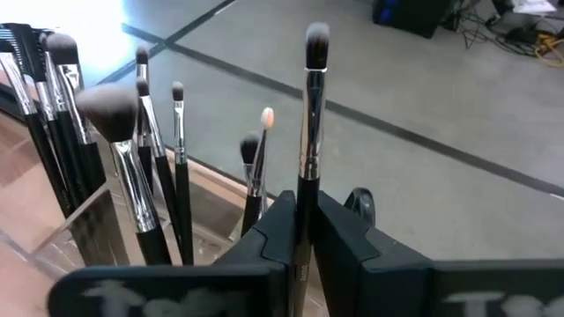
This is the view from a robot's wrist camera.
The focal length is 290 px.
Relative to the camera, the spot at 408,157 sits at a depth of 1.385 metres.
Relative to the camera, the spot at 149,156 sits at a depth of 0.140 metres.
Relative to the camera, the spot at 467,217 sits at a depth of 1.209 metres.
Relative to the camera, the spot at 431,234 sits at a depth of 1.148 metres.
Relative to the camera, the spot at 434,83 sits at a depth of 1.766 metres.
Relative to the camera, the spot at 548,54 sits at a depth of 2.095 metres.
